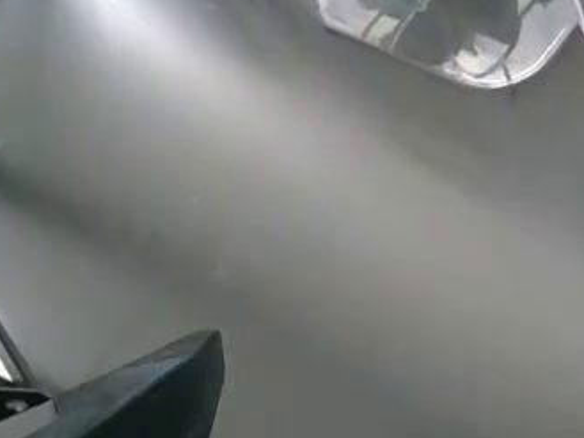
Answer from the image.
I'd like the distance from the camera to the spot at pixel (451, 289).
8.8 in.
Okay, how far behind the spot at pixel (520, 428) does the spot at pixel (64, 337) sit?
6.1 in.
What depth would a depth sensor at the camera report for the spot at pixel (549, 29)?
9.5 in.
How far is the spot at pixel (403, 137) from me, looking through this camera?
10.4 in.
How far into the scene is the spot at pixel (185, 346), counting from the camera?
3.9 in.
